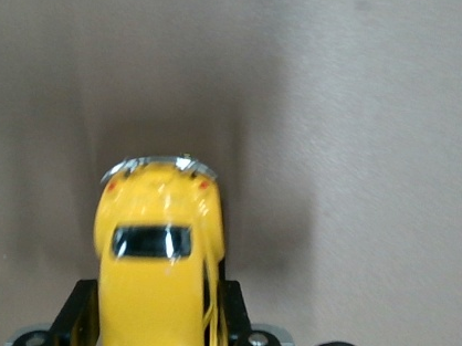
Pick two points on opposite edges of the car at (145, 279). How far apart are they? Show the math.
Real size ≈ 4.0 cm
Edge pixels: (99, 281), (219, 277)
Apparent size = √((219 − 99)² + (281 − 277)²) = 120 px
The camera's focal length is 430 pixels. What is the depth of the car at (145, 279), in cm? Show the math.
Depth = focal length × real size / apparent size = 430 × 4.0 / 120 = 14.3 cm
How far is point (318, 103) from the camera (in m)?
0.154
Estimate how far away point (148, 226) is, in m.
0.138
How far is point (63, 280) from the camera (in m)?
0.174
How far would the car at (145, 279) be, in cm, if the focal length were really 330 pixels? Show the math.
Depth = focal length × real size / apparent size = 330 × 4.0 / 120 = 11.0 cm
